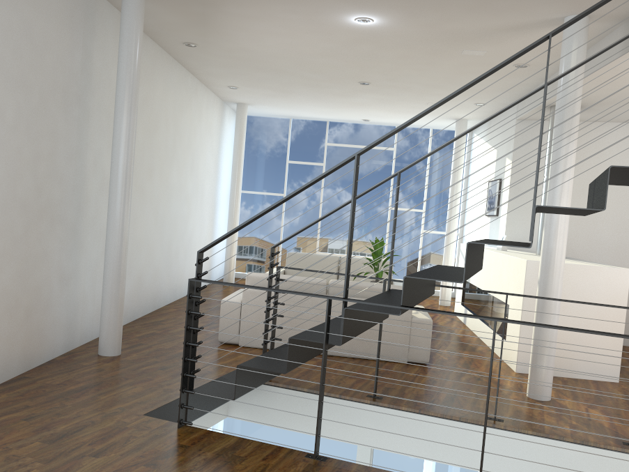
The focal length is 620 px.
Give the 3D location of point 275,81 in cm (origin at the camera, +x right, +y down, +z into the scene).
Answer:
(-41, -163, 651)

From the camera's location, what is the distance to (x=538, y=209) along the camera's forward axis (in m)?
2.78

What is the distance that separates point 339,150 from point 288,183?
89 centimetres

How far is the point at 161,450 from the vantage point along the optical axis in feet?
8.59

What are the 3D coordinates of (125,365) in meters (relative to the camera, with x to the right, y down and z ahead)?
(-1.20, 0.82, 3.89)

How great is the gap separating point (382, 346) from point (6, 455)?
9.10 feet

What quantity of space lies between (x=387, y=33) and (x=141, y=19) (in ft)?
5.67

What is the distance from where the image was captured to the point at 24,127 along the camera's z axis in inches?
132

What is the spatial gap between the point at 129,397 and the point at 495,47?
3545 mm

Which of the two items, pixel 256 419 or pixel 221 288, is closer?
pixel 256 419

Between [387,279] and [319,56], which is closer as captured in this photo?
[387,279]

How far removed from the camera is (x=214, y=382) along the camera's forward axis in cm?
312

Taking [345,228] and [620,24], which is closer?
[620,24]

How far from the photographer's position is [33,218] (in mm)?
3529

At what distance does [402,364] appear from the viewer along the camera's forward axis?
4545 millimetres

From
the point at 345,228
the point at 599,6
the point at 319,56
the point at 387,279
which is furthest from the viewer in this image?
the point at 345,228

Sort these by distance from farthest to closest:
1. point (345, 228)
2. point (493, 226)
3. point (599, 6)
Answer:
1. point (345, 228)
2. point (493, 226)
3. point (599, 6)

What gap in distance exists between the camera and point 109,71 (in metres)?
4.40

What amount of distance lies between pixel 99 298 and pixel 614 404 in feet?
11.9

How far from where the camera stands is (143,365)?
3928 millimetres

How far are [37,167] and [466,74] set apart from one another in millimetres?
3719

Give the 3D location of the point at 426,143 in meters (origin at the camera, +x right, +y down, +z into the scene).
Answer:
(1.63, -1.34, 8.99)

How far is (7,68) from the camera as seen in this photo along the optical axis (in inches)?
124
